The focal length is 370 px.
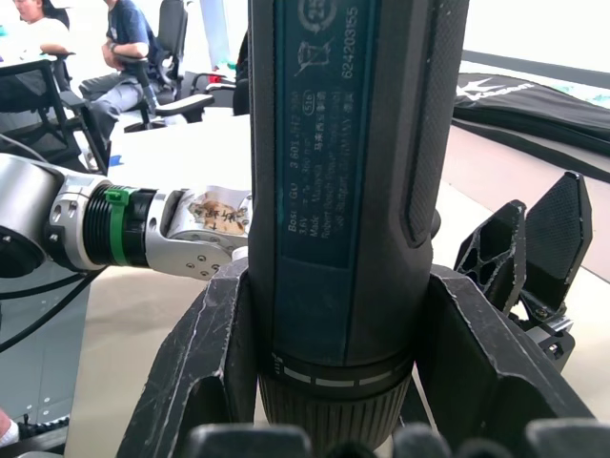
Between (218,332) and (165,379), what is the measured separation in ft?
0.04

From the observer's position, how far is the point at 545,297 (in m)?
0.17

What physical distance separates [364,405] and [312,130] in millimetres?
56

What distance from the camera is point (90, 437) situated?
0.20m

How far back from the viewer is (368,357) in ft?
0.24

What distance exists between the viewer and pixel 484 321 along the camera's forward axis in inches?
2.54

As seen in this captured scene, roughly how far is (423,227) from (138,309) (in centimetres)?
28.0

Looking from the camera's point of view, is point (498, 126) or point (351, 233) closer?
point (351, 233)

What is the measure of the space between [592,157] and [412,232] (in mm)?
553

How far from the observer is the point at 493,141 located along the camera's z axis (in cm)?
56.5

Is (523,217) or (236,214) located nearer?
(523,217)

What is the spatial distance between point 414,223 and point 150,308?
276 mm

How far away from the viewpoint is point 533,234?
16.7 cm

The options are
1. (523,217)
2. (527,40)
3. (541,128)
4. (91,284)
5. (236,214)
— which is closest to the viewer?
(523,217)

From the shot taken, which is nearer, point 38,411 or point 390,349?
point 390,349

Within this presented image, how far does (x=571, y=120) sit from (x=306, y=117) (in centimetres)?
61.1

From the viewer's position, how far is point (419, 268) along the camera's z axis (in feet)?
0.23

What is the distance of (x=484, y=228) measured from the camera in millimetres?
142

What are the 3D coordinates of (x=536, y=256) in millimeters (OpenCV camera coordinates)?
(102, 16, 167)

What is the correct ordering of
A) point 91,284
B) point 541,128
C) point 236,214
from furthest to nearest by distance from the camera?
1. point 541,128
2. point 91,284
3. point 236,214

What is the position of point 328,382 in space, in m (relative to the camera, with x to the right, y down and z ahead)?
(0.004, 0.032, 0.074)

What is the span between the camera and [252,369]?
0.08 metres

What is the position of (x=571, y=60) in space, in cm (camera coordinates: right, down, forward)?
(56.7, -34.4, 80.8)
